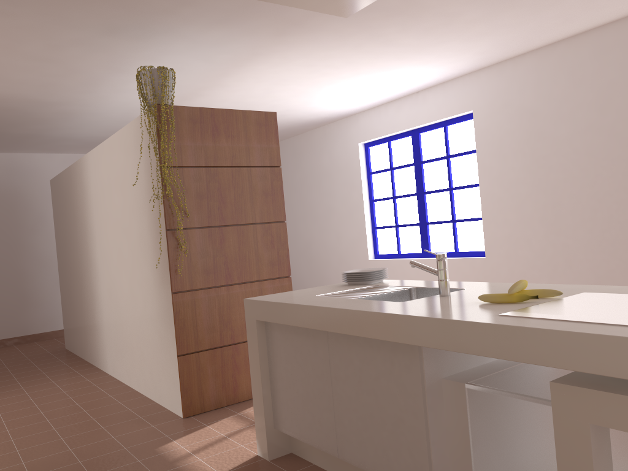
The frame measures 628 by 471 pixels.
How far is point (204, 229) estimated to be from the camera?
359 cm

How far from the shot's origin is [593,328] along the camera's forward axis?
4.48ft

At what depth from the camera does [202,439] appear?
3055 mm

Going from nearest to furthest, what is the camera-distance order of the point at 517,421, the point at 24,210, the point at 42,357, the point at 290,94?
1. the point at 517,421
2. the point at 290,94
3. the point at 42,357
4. the point at 24,210

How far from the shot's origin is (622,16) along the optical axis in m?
4.06

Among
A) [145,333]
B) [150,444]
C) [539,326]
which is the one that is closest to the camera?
[539,326]

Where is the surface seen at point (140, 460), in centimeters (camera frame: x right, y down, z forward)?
(-90, 117, 283)

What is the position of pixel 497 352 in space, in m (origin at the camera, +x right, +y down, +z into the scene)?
(0.52, 0.33, 1.53)

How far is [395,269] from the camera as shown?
6.29m

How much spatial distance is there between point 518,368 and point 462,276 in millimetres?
3655

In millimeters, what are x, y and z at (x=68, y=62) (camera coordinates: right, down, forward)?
(-1784, -1262, 3960)

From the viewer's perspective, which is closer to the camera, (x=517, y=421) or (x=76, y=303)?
(x=517, y=421)

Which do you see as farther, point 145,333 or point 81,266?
point 81,266

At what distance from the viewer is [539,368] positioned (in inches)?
75.4

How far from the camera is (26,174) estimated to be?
7.22 meters

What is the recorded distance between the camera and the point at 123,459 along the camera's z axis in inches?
113

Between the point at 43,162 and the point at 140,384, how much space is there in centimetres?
451

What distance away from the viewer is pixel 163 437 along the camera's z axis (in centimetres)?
314

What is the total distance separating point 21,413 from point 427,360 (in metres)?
3.33

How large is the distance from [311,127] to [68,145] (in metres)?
3.13

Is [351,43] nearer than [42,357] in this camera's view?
Yes

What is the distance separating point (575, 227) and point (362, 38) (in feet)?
7.67

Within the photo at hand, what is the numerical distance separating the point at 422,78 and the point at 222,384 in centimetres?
345
